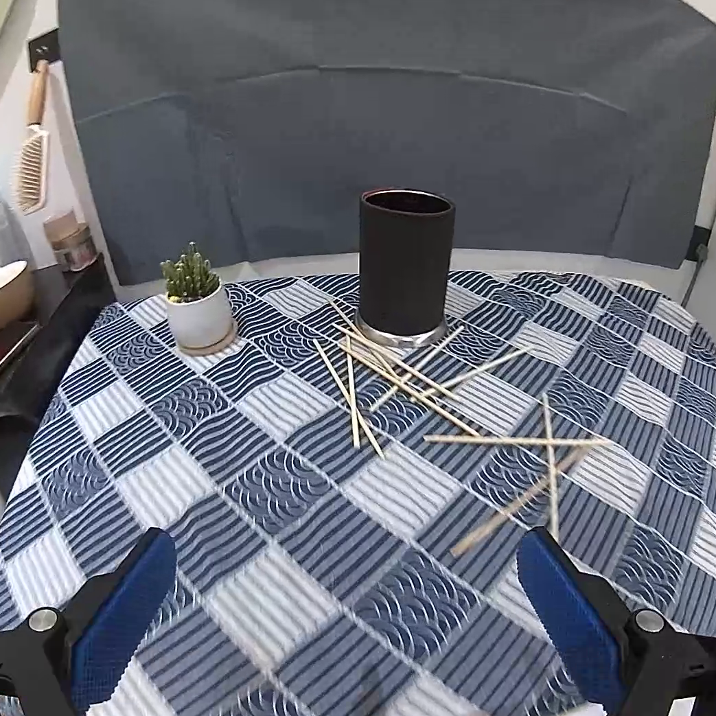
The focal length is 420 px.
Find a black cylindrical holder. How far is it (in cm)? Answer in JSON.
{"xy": [405, 224], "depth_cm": 39.3}
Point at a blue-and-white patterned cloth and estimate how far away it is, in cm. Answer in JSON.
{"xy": [325, 627], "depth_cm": 26.9}
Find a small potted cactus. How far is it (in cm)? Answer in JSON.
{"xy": [199, 311], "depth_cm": 45.0}
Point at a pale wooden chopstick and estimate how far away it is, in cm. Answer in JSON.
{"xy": [351, 351], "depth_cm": 48.7}
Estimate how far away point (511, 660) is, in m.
0.242
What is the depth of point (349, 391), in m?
0.439
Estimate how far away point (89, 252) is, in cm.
56.5
